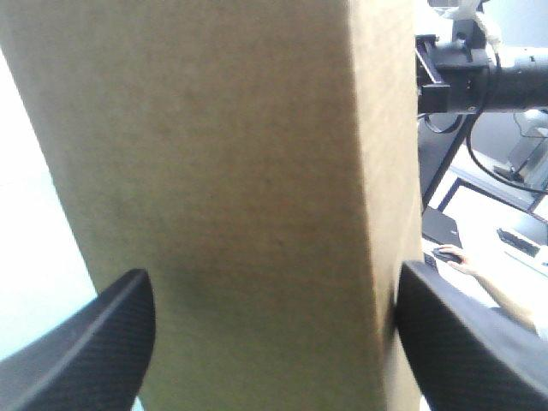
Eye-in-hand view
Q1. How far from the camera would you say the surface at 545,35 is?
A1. The camera is 145.9 cm from the surface at 545,35.

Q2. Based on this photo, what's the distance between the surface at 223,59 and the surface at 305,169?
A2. About 2.9 cm apart.

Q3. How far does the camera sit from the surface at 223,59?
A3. That's 8.9 cm.

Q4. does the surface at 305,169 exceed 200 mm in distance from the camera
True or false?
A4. False.

